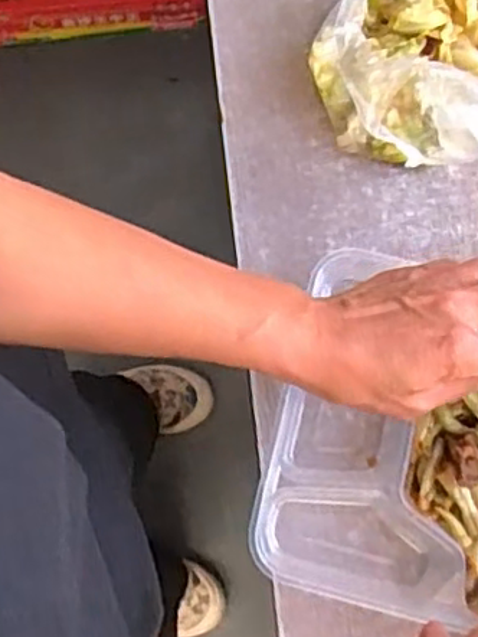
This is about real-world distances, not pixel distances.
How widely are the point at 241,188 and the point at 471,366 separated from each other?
0.223m

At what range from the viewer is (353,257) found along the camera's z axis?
534 mm

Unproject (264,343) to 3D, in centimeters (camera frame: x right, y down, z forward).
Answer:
(1.3, 1.2, 40.4)

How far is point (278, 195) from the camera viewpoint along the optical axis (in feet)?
1.836

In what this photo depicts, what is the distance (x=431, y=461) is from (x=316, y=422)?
0.077m

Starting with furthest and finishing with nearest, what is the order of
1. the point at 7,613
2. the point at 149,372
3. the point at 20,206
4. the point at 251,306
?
the point at 149,372 > the point at 251,306 > the point at 20,206 > the point at 7,613

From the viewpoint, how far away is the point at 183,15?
1378 millimetres

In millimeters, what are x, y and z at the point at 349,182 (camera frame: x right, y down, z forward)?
(78, -97, 564)

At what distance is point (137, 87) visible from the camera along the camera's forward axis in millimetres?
1464

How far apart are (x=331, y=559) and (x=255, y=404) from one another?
0.108 metres

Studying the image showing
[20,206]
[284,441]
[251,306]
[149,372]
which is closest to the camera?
[20,206]

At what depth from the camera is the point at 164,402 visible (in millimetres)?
1268

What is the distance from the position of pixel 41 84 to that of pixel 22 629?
138.7cm

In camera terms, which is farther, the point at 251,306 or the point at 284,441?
the point at 284,441

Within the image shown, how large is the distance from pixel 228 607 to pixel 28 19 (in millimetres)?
1014

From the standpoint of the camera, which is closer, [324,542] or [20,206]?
[20,206]

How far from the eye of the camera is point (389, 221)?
557 mm

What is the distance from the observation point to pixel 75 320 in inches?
14.80

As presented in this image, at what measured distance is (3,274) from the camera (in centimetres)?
35.4

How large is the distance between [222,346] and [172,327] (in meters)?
0.028

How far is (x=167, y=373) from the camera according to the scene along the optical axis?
125.9 cm

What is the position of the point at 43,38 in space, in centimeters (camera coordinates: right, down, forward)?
(-35.0, -50.4, 142.1)

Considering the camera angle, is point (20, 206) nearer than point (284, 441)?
Yes
